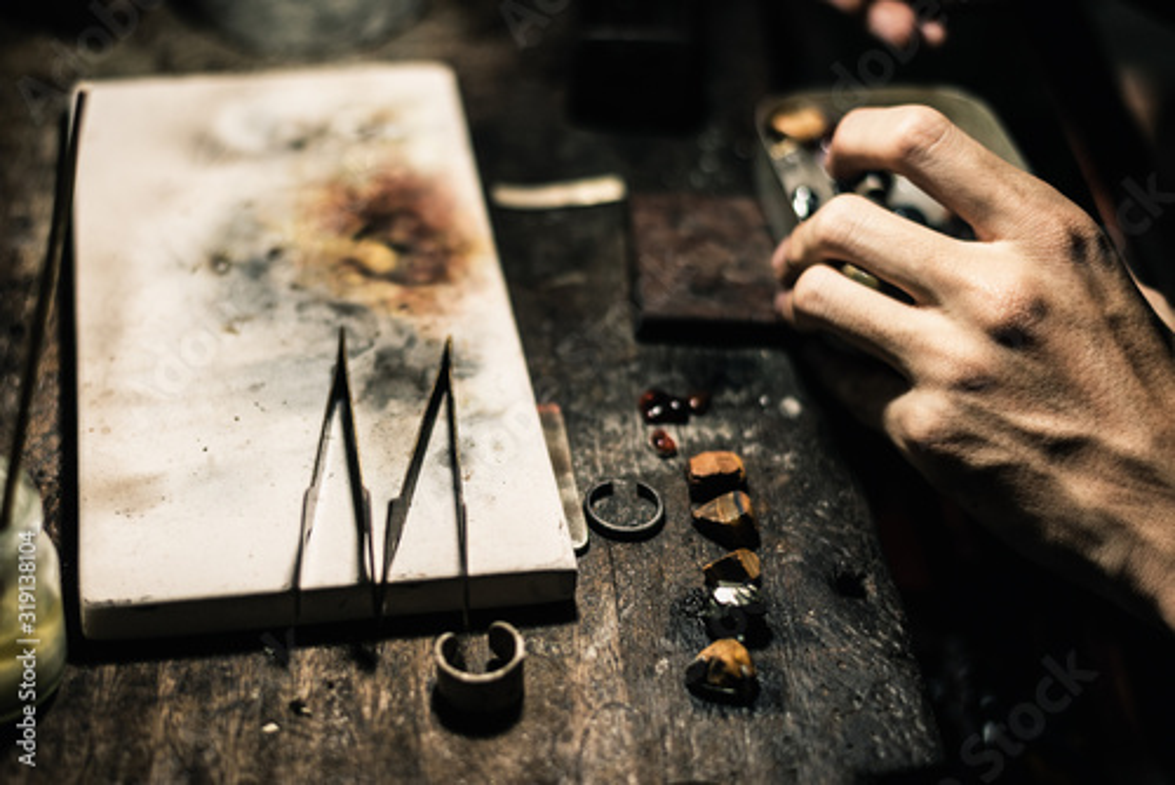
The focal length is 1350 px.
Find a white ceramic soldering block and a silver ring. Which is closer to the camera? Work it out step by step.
White ceramic soldering block: at (259, 351), depth: about 36.4 cm
Silver ring: at (482, 682), depth: about 30.1 cm
Comparison: 30.1 < 36.4
Answer: silver ring
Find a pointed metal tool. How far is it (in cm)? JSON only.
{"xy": [353, 478], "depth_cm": 33.6}
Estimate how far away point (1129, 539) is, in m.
0.338
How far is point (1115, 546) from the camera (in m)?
0.338
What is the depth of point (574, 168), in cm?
46.1
